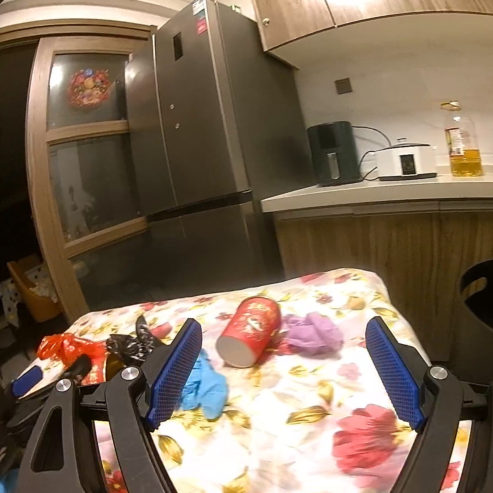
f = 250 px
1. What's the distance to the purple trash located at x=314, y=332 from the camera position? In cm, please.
~30.8 cm
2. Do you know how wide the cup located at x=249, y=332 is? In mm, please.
~58 mm
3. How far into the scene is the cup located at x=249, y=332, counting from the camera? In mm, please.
~290 mm
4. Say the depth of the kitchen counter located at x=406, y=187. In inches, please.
~27.4 in
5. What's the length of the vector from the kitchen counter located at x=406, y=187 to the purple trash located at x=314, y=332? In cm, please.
~60.7 cm
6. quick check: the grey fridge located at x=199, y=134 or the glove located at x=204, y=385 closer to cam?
the glove
